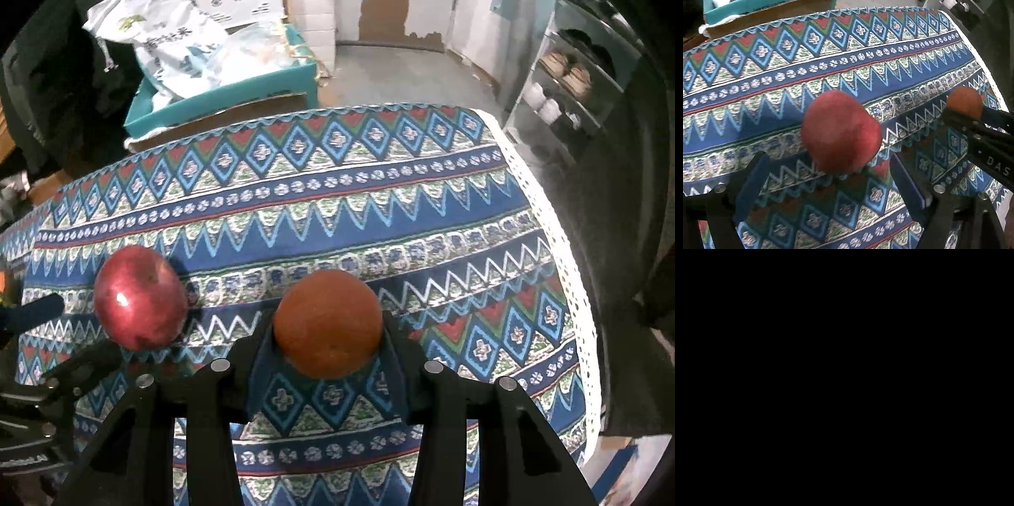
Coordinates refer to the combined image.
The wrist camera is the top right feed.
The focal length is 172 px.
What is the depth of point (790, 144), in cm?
17.5
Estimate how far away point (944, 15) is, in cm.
28.4
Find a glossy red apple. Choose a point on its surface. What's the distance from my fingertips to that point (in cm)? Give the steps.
Where the fingertips would meet: at (828, 151), depth ≈ 13.1 cm
Glossy red apple: at (841, 131), depth ≈ 12.2 cm
Ahead = object depth − fingertip depth = 12.2 − 13.1 = -0.9 cm
Right of the fingertips ≈ 0.9 cm
Down from the fingertips ≈ -1.6 cm
Distance = √(ahead² + right² + down²) = √((-0.9)² + 0.9² + (-1.6)²) = 2.0 cm
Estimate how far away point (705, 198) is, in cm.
5.9
